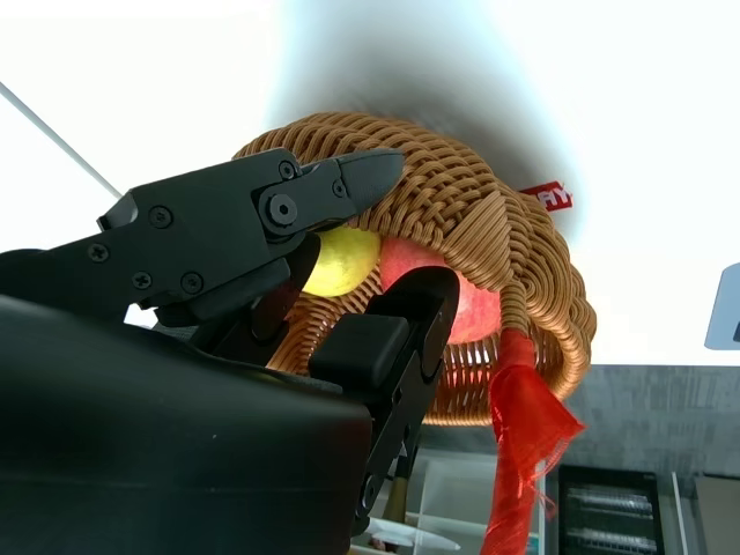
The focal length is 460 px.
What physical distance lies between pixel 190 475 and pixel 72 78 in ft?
0.89

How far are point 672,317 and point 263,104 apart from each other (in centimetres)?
29.7

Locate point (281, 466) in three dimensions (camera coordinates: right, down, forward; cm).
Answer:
(-1.4, 2.8, 6.8)

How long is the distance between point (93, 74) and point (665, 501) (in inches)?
129.85

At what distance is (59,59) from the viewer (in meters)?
0.24

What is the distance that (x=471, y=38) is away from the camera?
0.19 metres

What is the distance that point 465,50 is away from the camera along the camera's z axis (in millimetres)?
190

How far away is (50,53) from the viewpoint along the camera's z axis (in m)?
0.23

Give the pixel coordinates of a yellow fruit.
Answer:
(338, 260)

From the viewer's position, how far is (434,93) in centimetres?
21.0

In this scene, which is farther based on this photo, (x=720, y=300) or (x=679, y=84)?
(x=720, y=300)

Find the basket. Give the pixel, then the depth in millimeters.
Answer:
(486, 256), 158 millimeters

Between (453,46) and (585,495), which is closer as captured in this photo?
(453,46)

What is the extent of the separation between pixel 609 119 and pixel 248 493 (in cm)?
21.3

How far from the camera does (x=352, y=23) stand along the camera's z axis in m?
0.19

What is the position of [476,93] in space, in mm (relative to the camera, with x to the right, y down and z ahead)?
(47, -85, 205)

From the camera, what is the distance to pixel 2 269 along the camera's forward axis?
2.57 inches

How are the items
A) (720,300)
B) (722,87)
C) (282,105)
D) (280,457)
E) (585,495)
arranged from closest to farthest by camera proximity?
1. (280,457)
2. (722,87)
3. (282,105)
4. (720,300)
5. (585,495)

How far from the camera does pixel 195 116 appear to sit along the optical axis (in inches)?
9.83
